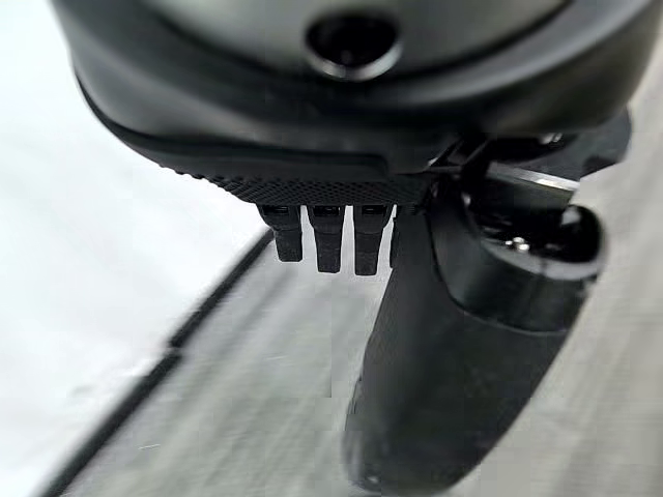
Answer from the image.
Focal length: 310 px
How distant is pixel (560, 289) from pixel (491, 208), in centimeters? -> 2.1 cm.
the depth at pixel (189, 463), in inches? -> 19.6 in.
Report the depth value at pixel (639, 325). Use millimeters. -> 498 mm.
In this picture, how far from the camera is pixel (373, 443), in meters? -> 0.102 m.
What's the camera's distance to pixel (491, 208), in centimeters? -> 6.9 cm.
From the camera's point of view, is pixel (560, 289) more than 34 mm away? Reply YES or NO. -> YES.
